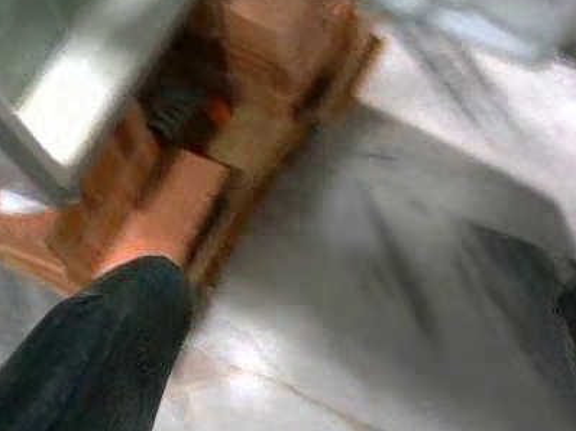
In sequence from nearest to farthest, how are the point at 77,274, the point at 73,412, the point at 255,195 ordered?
1. the point at 73,412
2. the point at 77,274
3. the point at 255,195

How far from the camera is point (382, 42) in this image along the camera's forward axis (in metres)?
0.92

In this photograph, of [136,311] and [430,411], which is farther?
[430,411]

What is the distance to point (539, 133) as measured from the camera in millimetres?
858

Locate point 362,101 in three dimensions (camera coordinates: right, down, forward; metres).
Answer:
(0.113, -0.171, 0.891)

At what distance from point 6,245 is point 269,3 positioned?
408 mm

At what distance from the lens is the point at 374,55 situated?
0.92m

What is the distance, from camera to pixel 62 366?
0.07 meters

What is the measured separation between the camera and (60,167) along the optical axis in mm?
511

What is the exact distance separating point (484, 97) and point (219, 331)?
1.721 ft

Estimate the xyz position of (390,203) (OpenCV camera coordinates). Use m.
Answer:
(0.146, -0.017, 0.836)

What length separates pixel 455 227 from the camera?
81.6cm

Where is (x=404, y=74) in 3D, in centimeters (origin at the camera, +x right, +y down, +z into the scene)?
(17.9, -21.6, 90.5)

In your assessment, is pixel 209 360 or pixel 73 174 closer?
pixel 73 174

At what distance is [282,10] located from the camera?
0.71 meters

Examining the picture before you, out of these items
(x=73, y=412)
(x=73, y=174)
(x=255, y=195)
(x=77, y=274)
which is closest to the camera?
(x=73, y=412)

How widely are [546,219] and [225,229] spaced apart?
1.474 ft

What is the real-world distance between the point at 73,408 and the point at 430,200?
806 mm

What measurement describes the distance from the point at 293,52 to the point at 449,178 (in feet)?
0.94

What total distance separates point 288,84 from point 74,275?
1.236 feet

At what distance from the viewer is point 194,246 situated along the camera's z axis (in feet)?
2.46

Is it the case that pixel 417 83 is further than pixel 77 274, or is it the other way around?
pixel 417 83

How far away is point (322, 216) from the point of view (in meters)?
0.83
